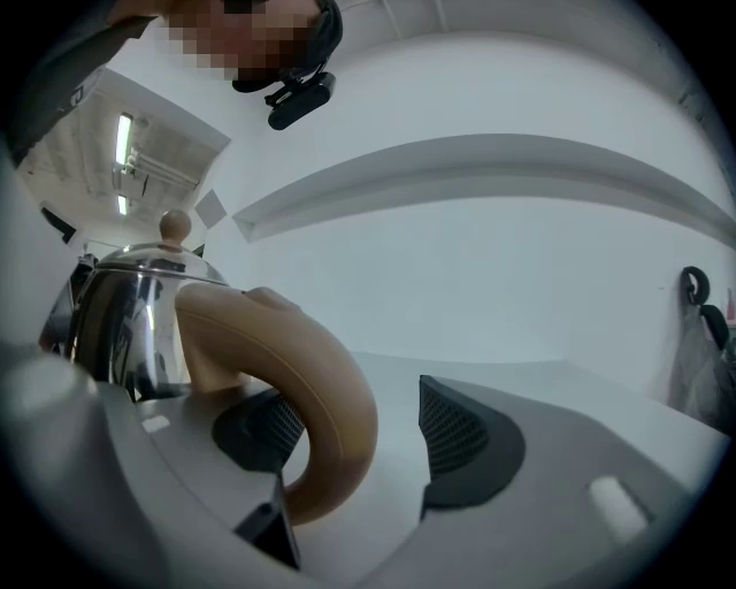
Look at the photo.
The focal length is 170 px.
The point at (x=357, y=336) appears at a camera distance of 0.673 meters.
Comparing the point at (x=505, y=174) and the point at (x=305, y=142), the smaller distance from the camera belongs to the point at (x=505, y=174).
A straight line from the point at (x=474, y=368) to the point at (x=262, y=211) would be 1.285 meters long.
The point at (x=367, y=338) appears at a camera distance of 0.656 meters.
